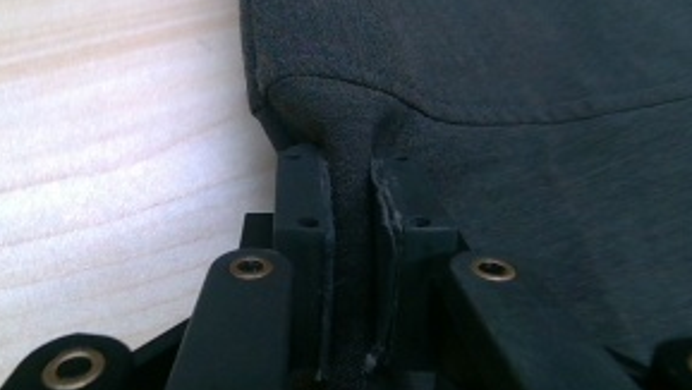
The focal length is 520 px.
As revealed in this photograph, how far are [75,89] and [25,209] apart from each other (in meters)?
0.036

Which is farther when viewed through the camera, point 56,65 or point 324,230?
point 56,65

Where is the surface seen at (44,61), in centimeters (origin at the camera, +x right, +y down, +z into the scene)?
(-8.6, -3.8, 13.9)

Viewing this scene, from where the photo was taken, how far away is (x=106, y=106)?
0.450 ft

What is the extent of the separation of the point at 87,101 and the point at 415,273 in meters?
0.105

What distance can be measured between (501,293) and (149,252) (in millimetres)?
87

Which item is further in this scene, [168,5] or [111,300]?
[168,5]

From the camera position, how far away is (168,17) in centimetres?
15.2

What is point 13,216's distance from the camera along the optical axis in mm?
122

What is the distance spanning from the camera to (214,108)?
5.61 inches

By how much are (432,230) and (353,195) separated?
0.023 meters

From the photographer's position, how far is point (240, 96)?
0.477 ft

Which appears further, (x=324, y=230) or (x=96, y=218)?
(x=96, y=218)

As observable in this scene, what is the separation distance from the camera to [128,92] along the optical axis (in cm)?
14.0

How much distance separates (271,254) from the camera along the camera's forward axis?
75 mm

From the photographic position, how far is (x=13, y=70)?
0.136 meters

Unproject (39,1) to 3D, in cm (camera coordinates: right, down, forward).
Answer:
(-9.3, -5.9, 14.6)
